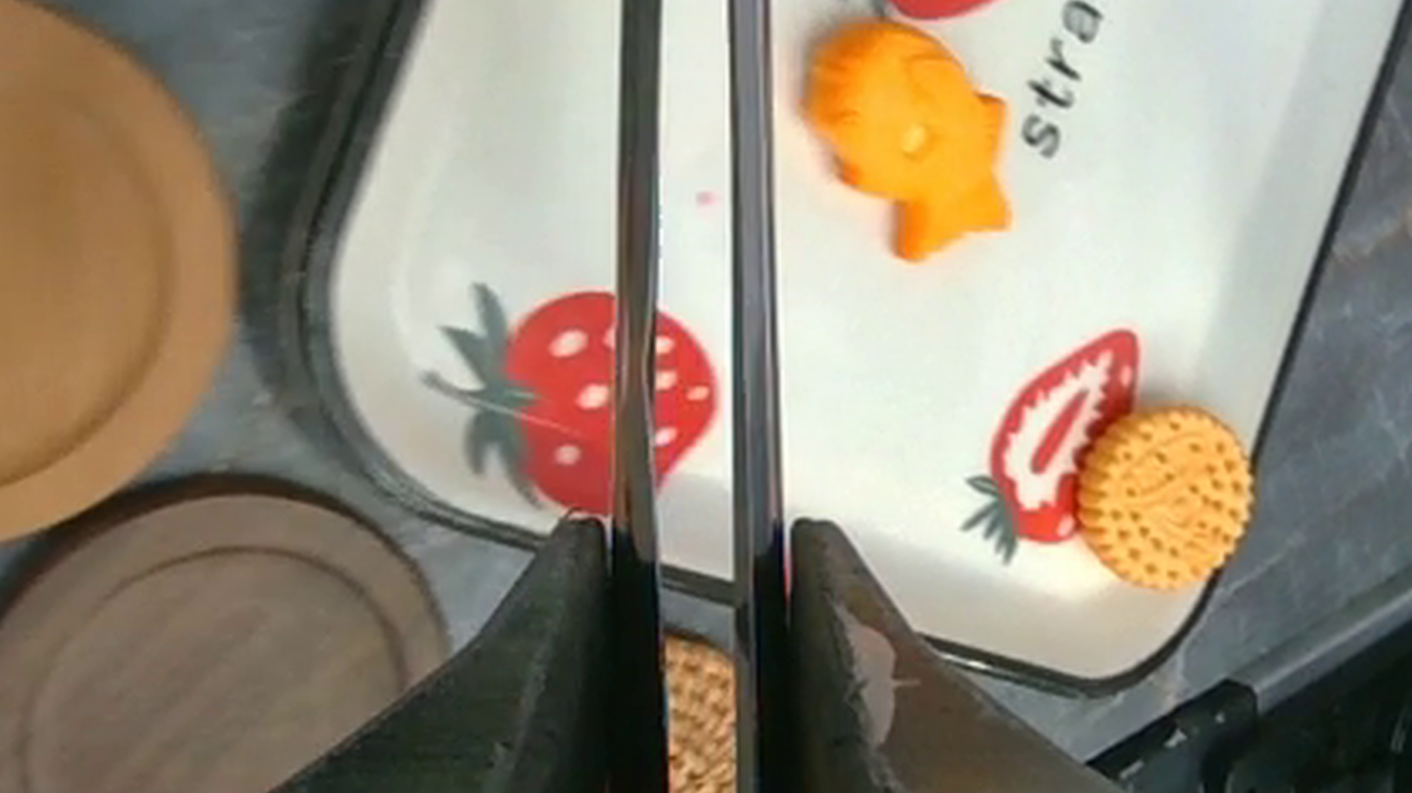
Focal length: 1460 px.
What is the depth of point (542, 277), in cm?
28.4
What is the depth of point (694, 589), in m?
0.298
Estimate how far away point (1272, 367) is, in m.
0.392
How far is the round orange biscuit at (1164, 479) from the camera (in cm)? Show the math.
Actual size ~ 4.6 cm
Edge pixels: (1164, 411), (1164, 589)
Size in pixels = 589 - 411 = 178 px
Distance = focal length * actual size / size in pixels = 1460 * 4.6 / 178 = 37.7 cm
